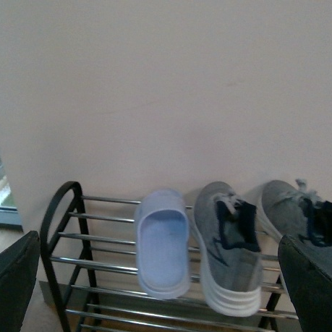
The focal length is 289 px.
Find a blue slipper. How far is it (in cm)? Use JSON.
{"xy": [163, 243], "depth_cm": 49.0}
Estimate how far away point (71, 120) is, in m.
0.590
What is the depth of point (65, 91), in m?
0.561
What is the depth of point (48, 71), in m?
0.546
